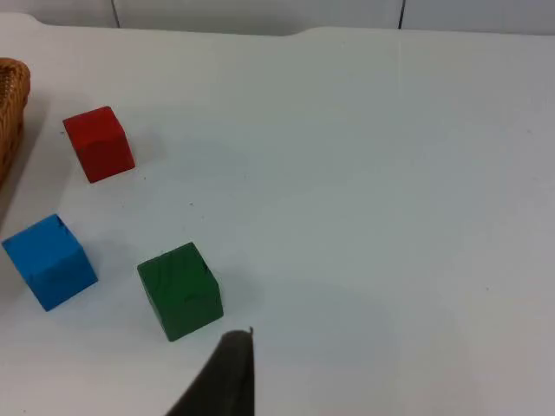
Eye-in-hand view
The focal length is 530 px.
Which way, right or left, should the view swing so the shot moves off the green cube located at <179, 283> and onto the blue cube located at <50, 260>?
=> left
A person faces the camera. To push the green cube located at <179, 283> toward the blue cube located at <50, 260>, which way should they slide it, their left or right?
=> right
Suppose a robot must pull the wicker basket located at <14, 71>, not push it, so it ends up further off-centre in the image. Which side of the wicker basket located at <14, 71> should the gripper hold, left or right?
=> left
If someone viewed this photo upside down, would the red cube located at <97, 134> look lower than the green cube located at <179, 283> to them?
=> yes
